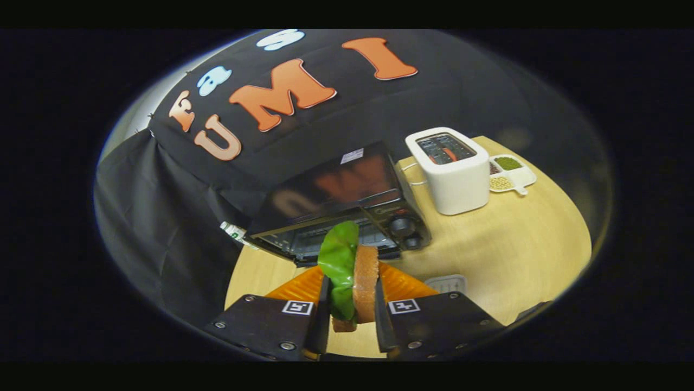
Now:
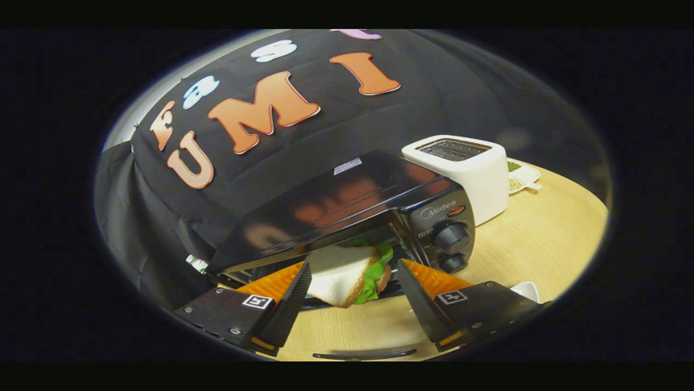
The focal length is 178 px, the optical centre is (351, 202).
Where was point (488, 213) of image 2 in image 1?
[466, 206]
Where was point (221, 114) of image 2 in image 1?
[241, 99]
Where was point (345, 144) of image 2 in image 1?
[362, 125]
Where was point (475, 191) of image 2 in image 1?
[452, 191]
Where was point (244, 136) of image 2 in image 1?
[266, 116]
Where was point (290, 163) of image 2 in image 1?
[311, 139]
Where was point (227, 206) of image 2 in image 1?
[255, 175]
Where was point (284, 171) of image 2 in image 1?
[306, 146]
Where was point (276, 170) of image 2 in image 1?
[299, 145]
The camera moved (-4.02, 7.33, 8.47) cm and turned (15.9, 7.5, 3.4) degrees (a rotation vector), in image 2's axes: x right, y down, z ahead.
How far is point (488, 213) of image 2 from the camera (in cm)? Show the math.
Same point in image 1: (466, 206)
Lens distortion: too large to triangulate
Depth by eye: about 23.2 cm
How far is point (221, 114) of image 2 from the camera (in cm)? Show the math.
Same point in image 1: (241, 99)
Lens distortion: too large to triangulate
Depth by eye: about 43.6 cm
